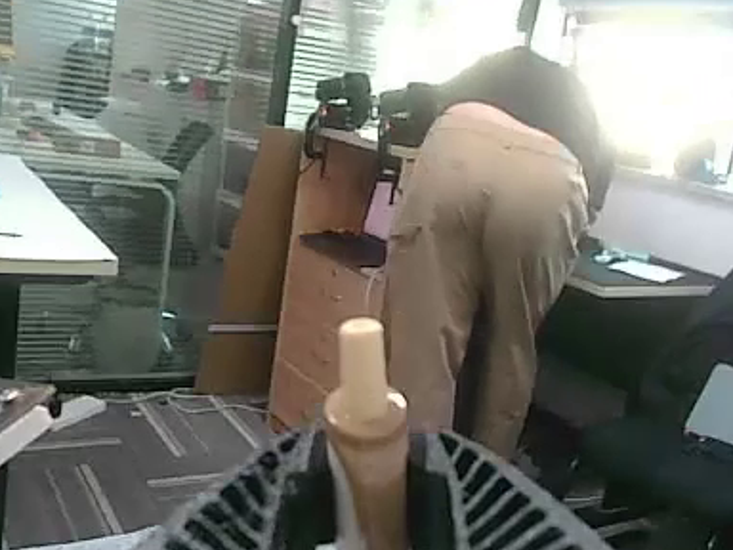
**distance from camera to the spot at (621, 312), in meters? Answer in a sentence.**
The depth is 1.94m.

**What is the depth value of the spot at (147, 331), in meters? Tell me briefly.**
Maybe 2.36m.

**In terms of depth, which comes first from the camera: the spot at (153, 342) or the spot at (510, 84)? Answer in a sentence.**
The spot at (510, 84) is in front.

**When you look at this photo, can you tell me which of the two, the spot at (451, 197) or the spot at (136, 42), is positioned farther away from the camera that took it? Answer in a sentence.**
The spot at (136, 42), it's more distant.

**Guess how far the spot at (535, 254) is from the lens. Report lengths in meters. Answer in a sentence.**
It's about 1.61m away.

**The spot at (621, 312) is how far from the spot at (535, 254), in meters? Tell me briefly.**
Straight line: 0.44m.

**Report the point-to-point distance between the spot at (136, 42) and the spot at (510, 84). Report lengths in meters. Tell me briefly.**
Looks like 1.03m.

